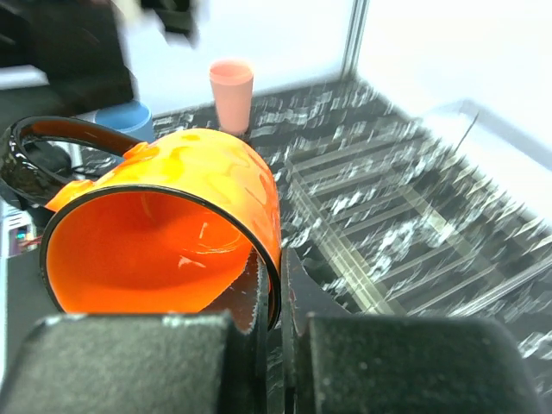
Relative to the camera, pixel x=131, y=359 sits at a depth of 3 cm.
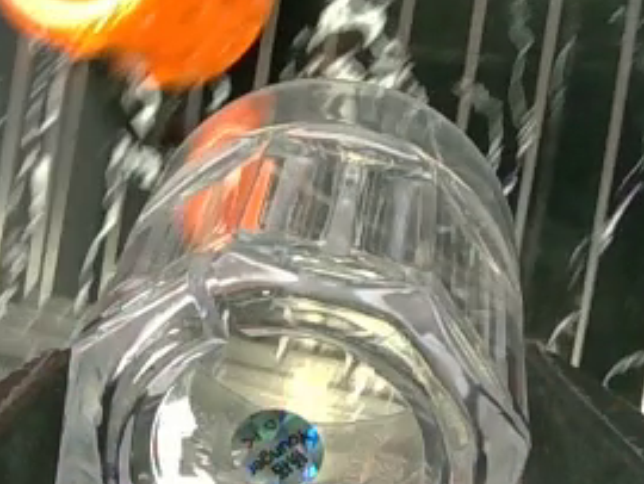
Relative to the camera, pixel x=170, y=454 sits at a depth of 13 cm.
